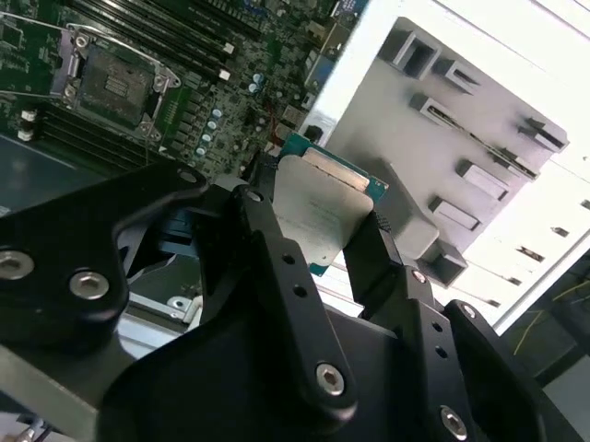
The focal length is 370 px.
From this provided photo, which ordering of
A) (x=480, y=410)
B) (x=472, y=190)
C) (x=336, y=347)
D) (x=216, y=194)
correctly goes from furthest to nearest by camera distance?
(x=472, y=190)
(x=216, y=194)
(x=480, y=410)
(x=336, y=347)

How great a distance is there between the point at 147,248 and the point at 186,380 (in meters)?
0.053

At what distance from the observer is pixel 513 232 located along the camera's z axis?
0.424m

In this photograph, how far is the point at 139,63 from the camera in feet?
1.062

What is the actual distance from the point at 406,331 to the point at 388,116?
0.300 m

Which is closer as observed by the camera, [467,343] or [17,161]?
[467,343]

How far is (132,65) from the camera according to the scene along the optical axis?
32.4cm

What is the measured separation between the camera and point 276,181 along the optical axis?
0.144 meters

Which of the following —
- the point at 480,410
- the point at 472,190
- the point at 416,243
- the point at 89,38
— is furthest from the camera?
the point at 472,190

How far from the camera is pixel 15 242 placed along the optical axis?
0.063 metres

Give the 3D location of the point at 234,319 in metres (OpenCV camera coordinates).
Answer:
(-0.012, 0.021, 0.077)

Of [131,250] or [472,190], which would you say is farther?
[472,190]

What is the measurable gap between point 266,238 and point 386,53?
11.62 inches

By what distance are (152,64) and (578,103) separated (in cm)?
41.2

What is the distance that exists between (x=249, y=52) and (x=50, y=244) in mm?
297

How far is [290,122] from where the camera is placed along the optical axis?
33.5 cm

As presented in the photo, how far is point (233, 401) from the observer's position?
61 millimetres

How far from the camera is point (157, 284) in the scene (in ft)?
0.891

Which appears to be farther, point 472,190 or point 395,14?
point 472,190

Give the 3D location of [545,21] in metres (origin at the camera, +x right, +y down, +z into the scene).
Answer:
(0.225, -0.176, 0.323)

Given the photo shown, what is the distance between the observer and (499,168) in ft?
1.253

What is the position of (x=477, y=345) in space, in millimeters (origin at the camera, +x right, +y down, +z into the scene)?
(53, 37, 105)

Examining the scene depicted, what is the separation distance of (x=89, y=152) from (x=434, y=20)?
1.140ft
